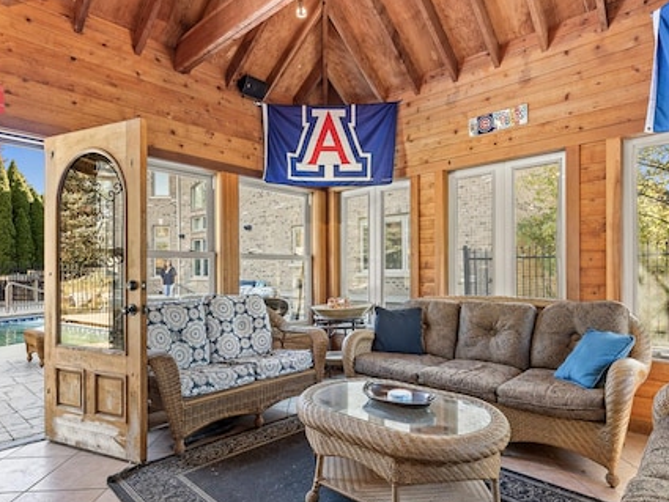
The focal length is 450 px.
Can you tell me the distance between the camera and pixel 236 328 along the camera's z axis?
3.75 m

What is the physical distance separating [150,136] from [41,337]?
9.63 feet

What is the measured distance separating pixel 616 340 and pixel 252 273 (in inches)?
146

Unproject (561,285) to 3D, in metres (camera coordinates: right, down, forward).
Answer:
(2.00, 0.31, 3.83)

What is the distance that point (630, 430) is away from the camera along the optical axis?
127 inches

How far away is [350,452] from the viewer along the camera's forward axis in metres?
2.07

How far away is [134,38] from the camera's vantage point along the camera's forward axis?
4.02m

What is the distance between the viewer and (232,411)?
10.3 ft

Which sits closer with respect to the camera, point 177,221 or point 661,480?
point 661,480

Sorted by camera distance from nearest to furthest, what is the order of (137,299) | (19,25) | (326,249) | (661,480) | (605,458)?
(661,480)
(605,458)
(137,299)
(19,25)
(326,249)

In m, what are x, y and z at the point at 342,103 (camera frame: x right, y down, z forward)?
(0.11, -1.77, 5.53)

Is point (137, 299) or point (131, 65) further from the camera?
point (131, 65)

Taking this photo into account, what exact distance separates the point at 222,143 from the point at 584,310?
366cm

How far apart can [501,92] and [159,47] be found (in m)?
3.16

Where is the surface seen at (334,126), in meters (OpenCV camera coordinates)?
(0.01, -1.32, 4.92)

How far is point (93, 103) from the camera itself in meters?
3.78

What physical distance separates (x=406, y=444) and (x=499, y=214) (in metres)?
3.01

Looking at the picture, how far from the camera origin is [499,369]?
10.4 ft

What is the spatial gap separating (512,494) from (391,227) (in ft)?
11.1

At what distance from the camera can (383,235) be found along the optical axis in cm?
528

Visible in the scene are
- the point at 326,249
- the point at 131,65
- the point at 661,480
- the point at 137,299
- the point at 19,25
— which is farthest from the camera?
the point at 326,249

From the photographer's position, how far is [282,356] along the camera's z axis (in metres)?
3.62

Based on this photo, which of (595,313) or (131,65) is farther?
(131,65)
